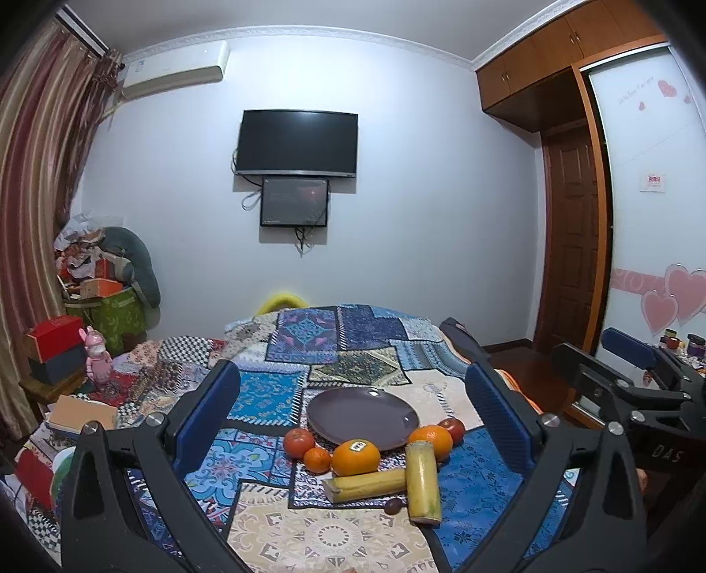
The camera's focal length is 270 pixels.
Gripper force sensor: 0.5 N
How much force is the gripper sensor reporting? The gripper sensor is reporting 0.5 N.
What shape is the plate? Round
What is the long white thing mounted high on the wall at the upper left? An air conditioner
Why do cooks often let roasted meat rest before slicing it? To help it stay juicy
Which of the empty purple plate seen at 362,417 and the quilt-covered bed seen at 353,352 is at the front, depth-wise? empty purple plate
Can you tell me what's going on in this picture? Robot arms reach over a patchwork-covered surface with a dark plate, some fruit and cut stalk pieces in a room with a wall-mounted TV.
